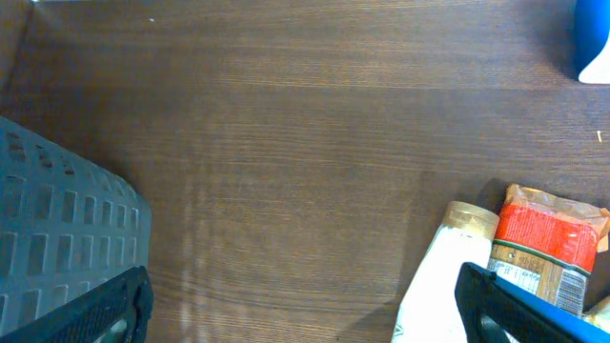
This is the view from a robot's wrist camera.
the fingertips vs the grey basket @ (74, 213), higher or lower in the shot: lower
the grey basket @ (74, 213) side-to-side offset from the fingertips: left 0.184 m
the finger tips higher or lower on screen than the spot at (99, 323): higher
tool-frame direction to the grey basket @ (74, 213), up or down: down
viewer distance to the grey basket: 0.244 m
